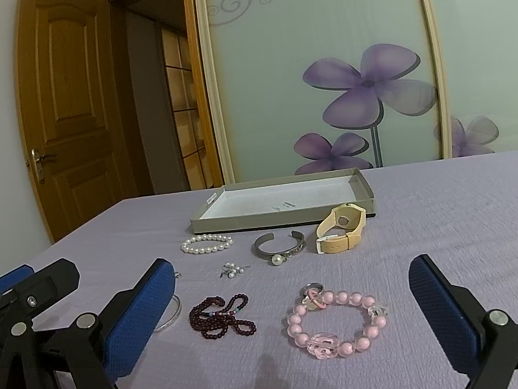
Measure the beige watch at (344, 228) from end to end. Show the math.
Physical size ≈ 5.9 cm
Edges: (317, 228), (362, 228)
Size in pixels = 362 - 317 = 45 px
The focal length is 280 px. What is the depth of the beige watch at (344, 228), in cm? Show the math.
Depth = focal length * physical size / size in pixels = 280 * 5.9 / 45 = 36.7 cm
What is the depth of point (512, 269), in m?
0.216
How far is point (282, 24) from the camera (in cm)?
87.8
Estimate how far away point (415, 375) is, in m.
0.147
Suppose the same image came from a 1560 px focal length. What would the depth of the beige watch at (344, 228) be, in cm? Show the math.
Depth = focal length * physical size / size in pixels = 1560 * 5.9 / 45 = 204.5 cm
